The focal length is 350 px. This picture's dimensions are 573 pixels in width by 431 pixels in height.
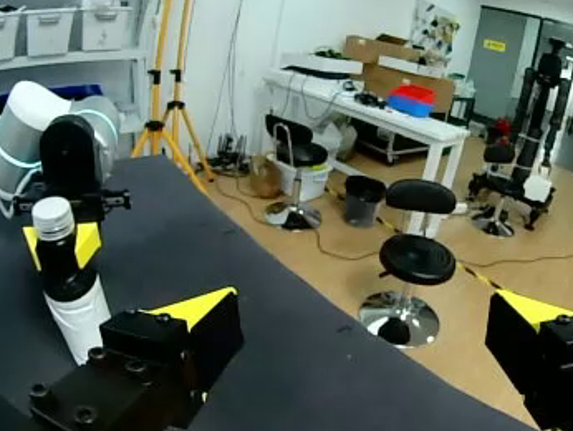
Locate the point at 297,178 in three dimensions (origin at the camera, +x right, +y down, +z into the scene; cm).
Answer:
(6.3, -22.2, 208.9)

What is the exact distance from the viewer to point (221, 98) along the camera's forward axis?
100.28 inches

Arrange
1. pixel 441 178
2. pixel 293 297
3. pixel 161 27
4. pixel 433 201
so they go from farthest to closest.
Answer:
pixel 441 178 > pixel 161 27 > pixel 433 201 > pixel 293 297

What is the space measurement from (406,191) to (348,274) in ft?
1.84

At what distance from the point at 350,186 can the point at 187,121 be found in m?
1.17

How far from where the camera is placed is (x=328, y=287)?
1.61m

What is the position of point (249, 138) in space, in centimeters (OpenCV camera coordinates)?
(-32.6, -63.5, 288.8)

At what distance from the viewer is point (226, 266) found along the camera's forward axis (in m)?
0.54

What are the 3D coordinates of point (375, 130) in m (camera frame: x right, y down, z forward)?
(0.814, -0.796, 3.109)

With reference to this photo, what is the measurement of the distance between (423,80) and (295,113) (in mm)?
1161

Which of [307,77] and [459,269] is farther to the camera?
[307,77]

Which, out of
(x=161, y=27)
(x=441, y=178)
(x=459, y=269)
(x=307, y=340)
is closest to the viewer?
(x=307, y=340)

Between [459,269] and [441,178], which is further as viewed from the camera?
[441,178]

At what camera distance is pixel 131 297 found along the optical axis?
45.3 centimetres

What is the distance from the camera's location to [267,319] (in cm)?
44.6

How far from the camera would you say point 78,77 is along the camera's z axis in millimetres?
1824

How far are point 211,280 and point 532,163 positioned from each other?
273.6 cm

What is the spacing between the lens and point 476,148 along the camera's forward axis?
386.3 centimetres

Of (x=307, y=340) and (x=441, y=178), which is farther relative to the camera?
(x=441, y=178)

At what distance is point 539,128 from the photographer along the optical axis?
2112 millimetres

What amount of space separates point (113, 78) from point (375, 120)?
5.592 feet

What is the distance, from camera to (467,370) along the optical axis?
1.15 metres

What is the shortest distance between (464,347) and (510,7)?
4.83 m
